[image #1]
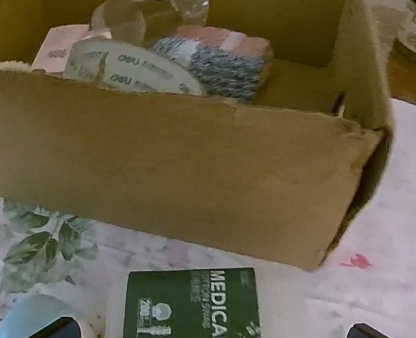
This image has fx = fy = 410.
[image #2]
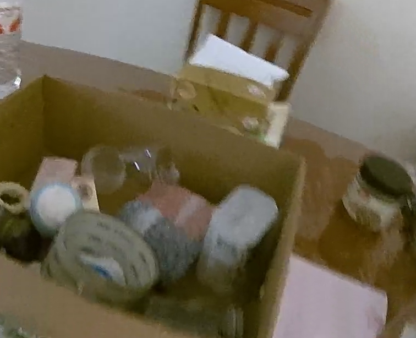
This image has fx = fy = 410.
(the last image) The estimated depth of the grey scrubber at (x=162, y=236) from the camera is 34.1 centimetres.
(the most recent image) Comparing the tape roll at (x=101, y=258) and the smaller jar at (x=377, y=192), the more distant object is the smaller jar.
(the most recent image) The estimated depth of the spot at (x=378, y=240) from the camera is 48.5 centimetres.
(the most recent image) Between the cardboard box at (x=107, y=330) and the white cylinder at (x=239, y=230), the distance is 13.6 centimetres.
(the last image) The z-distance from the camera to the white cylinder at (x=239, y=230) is 32.4 centimetres.
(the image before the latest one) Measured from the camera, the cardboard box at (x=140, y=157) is 18.1 centimetres away.
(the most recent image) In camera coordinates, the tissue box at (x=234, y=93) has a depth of 53.3 centimetres.
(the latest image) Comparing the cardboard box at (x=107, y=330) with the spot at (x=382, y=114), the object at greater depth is the spot at (x=382, y=114).
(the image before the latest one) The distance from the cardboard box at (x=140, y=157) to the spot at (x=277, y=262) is 9.7 centimetres.
